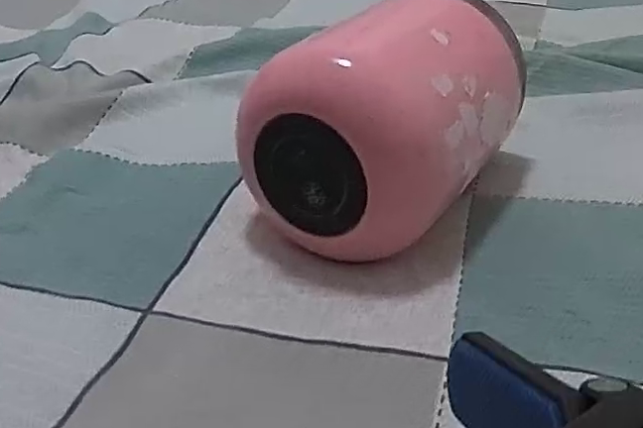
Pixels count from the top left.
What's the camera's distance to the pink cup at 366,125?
23.0 cm
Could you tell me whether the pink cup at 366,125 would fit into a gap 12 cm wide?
Yes
